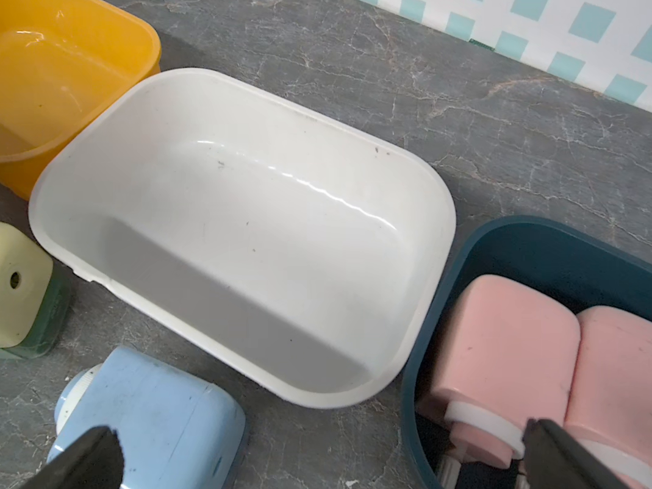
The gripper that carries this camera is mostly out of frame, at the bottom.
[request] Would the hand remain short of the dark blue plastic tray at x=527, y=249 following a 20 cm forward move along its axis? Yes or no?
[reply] No
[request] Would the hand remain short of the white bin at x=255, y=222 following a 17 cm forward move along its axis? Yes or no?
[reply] Yes
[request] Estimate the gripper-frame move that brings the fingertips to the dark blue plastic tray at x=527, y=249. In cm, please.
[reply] 13.2 cm to the right, 4.2 cm down, 16.5 cm forward
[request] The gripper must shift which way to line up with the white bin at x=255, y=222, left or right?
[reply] Left
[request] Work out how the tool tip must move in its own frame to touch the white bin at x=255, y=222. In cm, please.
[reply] 5.0 cm to the left, 5.1 cm down, 22.0 cm forward
